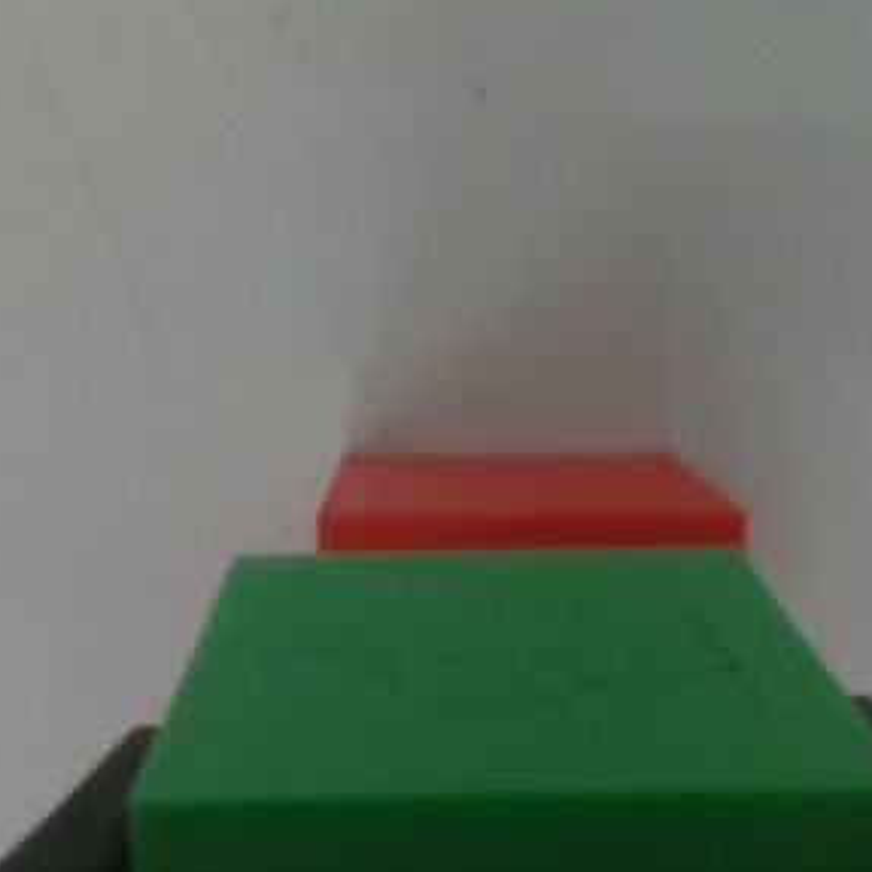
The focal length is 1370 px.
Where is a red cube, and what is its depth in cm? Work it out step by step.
Position in the image: (530, 502)
Edges: (323, 502), (733, 502)
Apparent size = 733 − 323 = 410 px
True size ≈ 5.6 cm
Distance = focal length × true size / apparent size = 1370 × 5.6 / 410 = 18.7 cm
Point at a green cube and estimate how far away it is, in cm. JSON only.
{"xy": [524, 800], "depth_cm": 9.4}
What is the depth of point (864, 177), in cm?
20.2
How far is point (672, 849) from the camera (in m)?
0.095
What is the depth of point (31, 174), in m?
0.193
